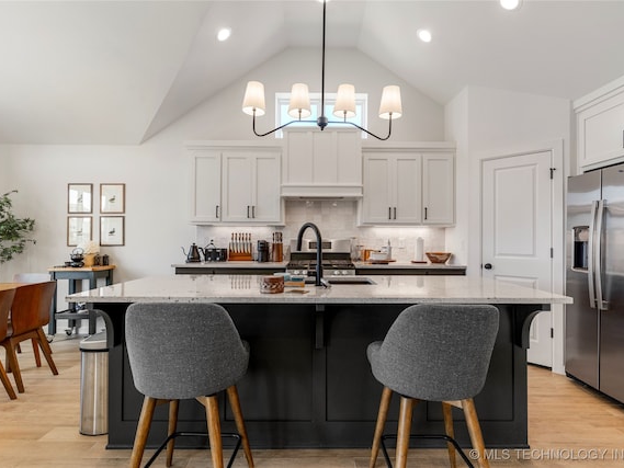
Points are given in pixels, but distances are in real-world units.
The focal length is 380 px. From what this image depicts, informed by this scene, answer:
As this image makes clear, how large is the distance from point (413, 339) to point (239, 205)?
334 centimetres

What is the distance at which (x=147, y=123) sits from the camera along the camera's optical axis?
182 inches

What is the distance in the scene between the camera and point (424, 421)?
216cm

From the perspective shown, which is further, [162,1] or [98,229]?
[98,229]

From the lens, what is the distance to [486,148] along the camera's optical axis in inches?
158

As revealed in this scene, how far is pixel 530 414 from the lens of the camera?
267cm

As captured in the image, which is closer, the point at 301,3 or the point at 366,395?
the point at 366,395

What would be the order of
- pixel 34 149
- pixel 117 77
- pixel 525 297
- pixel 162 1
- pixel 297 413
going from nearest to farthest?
1. pixel 525 297
2. pixel 297 413
3. pixel 162 1
4. pixel 117 77
5. pixel 34 149

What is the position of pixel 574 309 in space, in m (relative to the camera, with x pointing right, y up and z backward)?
(2.24, -0.65, -3.20)

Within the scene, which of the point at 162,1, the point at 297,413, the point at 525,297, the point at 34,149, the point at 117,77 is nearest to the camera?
the point at 525,297

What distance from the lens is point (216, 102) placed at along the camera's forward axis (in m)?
4.95

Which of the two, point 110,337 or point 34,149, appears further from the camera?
point 34,149

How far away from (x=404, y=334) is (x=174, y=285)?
4.47ft

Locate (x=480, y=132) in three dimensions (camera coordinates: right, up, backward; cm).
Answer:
(182, 110, -405)

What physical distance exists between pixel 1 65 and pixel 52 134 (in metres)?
0.97

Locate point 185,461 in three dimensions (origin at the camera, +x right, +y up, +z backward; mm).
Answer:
(-690, -1250, -2096)

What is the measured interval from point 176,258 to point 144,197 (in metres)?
0.87

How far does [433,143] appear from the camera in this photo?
451 cm

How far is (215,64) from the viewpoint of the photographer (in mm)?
4362

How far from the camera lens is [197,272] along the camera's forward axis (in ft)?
13.8

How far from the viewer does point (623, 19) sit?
2.66 metres

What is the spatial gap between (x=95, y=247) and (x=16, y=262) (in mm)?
1118

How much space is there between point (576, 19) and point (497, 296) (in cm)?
246
